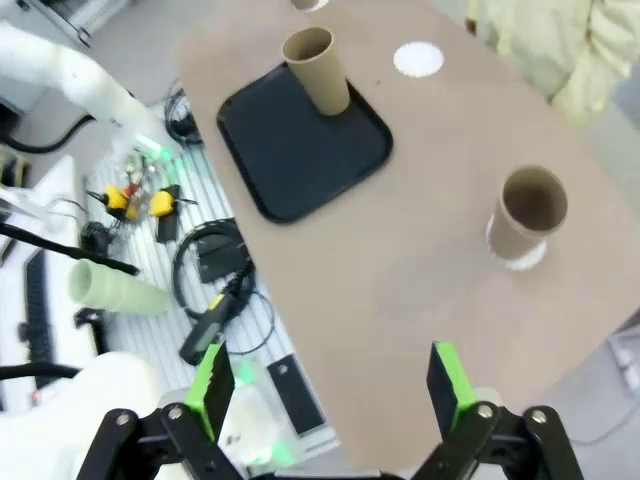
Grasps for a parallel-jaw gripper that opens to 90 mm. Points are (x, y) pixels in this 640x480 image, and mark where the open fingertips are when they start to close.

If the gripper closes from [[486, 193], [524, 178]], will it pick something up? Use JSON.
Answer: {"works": false, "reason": "finger_hits_object"}

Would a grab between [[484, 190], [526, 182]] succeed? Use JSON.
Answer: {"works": false, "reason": "finger_hits_object"}

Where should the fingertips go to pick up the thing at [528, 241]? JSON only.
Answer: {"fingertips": [[492, 220], [562, 229]]}

